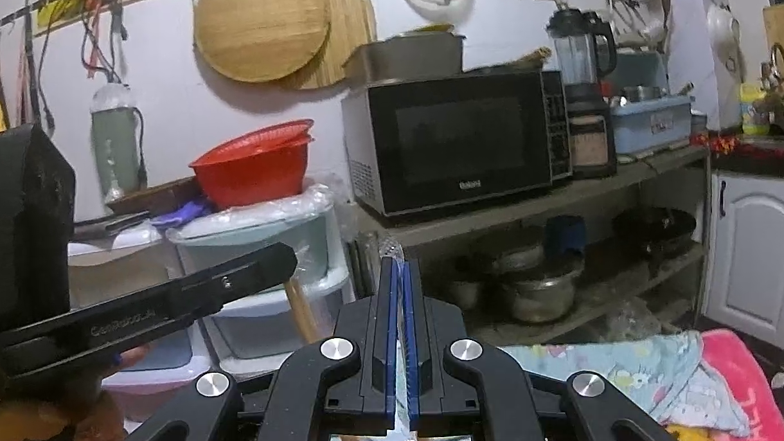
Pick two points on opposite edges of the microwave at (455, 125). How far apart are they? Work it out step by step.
True size ~ 25.5 cm
Edges: (450, 77), (464, 203)
Size in pixels = sqrt((464 - 450)**2 + (203 - 77)**2) = 127 px
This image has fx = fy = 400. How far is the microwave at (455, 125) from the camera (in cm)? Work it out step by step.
Depth = focal length * true size / size in pixels = 400 * 25.5 / 127 = 80.3 cm
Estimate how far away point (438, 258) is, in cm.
115.3
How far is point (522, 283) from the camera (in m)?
0.899
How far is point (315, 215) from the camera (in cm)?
72.8
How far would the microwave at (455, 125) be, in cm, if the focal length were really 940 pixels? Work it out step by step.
Depth = focal length * true size / size in pixels = 940 * 25.5 / 127 = 188.7 cm
